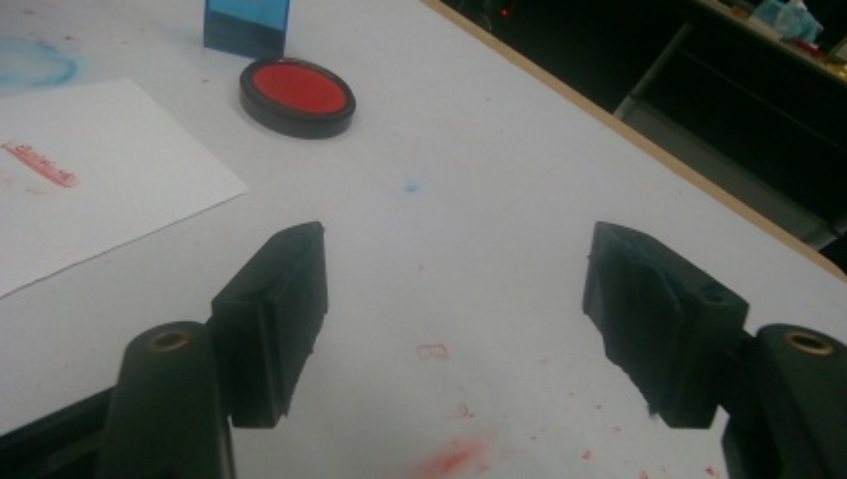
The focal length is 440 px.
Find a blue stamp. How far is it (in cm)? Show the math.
Position in the image: (246, 24)
Opposite edges: (204, 29), (286, 29)
Size in the image = 286 − 204 = 82 px
Physical size ≈ 5.0 cm
Distance = focal length × physical size / size in the image = 440 × 5.0 / 82 = 26.8 cm
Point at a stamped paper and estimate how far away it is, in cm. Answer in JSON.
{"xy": [90, 174], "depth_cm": 18.5}
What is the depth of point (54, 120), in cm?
19.7
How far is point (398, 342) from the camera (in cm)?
18.2
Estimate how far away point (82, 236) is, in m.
0.165
